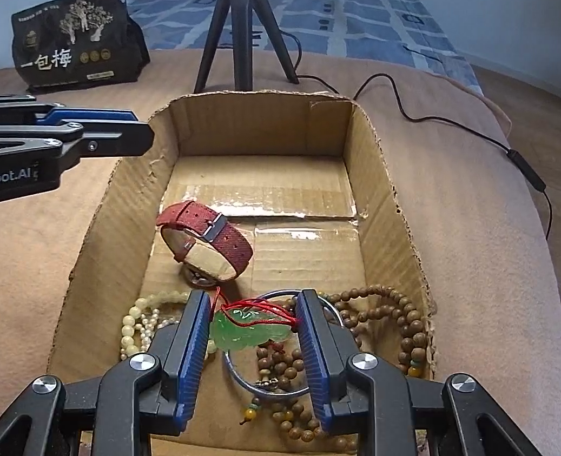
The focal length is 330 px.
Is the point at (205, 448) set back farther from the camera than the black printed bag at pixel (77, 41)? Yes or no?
no
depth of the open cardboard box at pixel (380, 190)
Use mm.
Roughly 210 mm.
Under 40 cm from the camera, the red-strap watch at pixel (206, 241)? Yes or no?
yes
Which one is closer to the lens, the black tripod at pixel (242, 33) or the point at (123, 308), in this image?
The point at (123, 308).
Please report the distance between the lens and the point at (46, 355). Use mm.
178 mm from the camera.
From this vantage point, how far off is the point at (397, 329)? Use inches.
Roughly 6.4 in.
